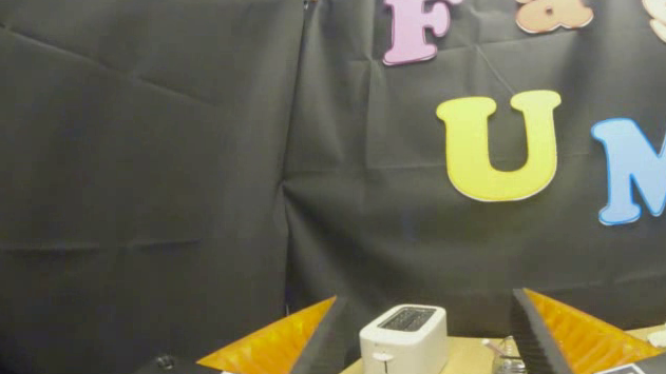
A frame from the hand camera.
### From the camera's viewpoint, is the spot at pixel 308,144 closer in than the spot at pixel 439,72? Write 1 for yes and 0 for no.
0

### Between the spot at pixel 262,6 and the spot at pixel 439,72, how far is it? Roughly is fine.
709 mm

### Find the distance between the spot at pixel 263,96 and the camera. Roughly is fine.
1083 mm

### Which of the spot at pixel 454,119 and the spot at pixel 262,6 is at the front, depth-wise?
The spot at pixel 454,119

